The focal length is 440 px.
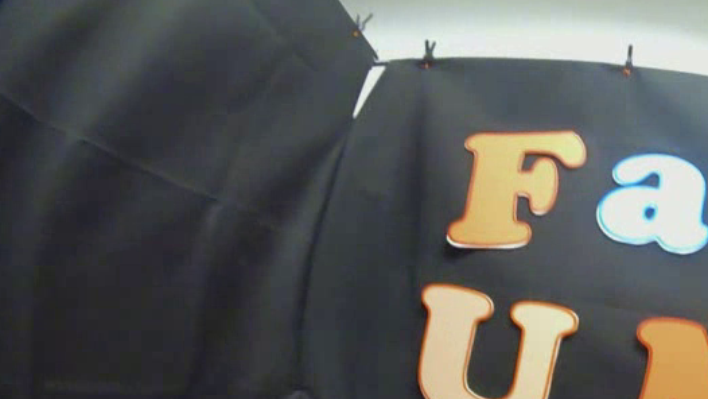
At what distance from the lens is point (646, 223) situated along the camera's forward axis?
2.224 feet

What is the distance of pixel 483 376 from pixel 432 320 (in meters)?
0.17

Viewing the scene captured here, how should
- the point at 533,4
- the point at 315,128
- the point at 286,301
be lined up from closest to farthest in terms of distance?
the point at 286,301, the point at 315,128, the point at 533,4

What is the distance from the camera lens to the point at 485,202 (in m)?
0.88

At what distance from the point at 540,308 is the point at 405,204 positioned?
0.42m

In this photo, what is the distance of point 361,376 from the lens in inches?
34.63

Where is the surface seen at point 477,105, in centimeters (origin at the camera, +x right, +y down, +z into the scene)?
(30.0, -27.8, 106.1)

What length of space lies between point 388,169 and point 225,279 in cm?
48.7

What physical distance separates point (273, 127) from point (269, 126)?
0.01 meters

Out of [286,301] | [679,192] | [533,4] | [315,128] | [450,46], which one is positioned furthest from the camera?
[533,4]

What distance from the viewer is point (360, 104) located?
3.973ft

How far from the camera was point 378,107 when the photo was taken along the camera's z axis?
1176mm

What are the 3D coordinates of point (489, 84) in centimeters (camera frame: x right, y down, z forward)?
(33.9, -36.1, 109.4)

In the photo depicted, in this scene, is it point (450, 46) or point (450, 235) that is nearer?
point (450, 235)

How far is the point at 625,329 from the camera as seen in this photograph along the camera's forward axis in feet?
1.97

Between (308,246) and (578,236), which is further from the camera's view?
(308,246)

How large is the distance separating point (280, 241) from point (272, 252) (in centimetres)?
3.6

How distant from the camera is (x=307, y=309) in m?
0.92

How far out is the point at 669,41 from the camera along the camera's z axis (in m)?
1.71

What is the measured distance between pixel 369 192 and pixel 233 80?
438 mm

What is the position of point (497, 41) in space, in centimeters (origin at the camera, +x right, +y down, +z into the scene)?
(74.7, -108.7, 231.7)

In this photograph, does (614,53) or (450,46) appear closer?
(614,53)

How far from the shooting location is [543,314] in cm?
69.3
